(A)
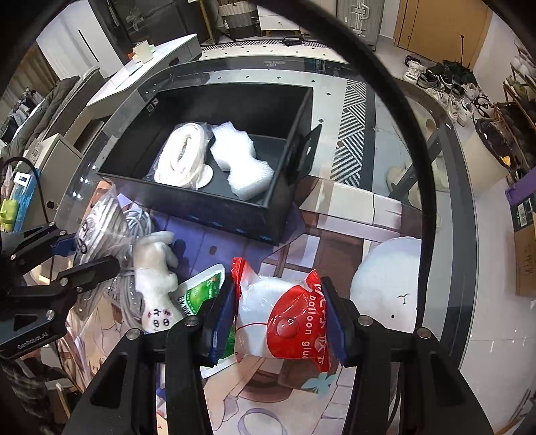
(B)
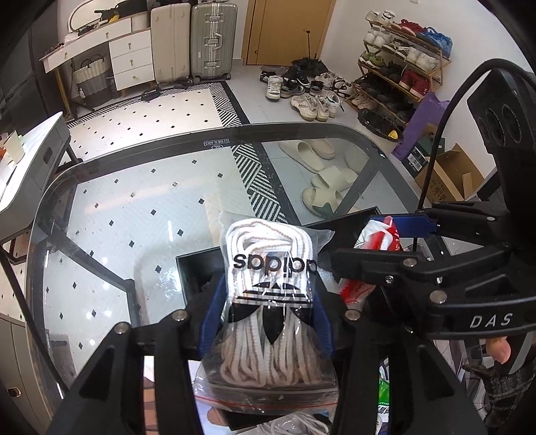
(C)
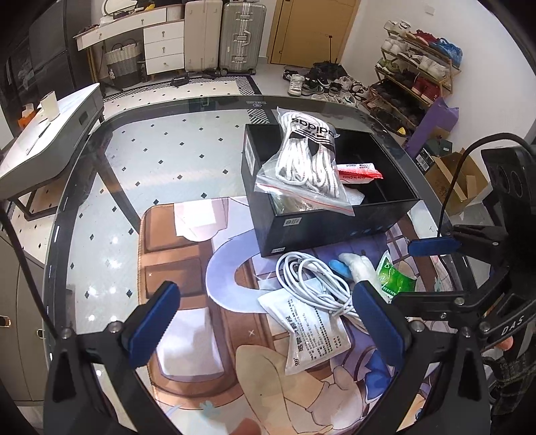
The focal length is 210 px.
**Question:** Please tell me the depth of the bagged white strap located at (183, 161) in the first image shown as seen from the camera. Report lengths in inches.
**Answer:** Somewhere near 7.4 inches.

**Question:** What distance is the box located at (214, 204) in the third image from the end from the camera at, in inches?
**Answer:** 4.8 inches.

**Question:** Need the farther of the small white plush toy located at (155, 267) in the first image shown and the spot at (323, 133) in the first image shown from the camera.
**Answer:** The spot at (323, 133) in the first image shown lies farther out.

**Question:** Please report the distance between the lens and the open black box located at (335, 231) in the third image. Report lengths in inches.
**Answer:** The camera is 7.6 inches from the open black box located at (335, 231) in the third image.

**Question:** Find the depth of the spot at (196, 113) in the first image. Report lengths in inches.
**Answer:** About 7.6 inches.

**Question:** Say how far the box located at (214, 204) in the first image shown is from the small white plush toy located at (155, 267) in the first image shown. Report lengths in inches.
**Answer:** It comes to 2.9 inches.

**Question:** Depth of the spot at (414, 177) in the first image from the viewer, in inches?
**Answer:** Approximately 14.3 inches.

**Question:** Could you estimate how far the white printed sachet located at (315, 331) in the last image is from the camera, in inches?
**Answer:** Roughly 6.4 inches from the viewpoint.

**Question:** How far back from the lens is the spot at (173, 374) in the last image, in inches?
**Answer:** It's roughly 5.1 inches from the lens.

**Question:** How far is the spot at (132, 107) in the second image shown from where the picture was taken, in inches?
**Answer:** 42.7 inches, roughly.

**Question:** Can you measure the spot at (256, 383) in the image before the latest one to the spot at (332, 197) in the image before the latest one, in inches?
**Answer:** That's roughly 30.9 inches.

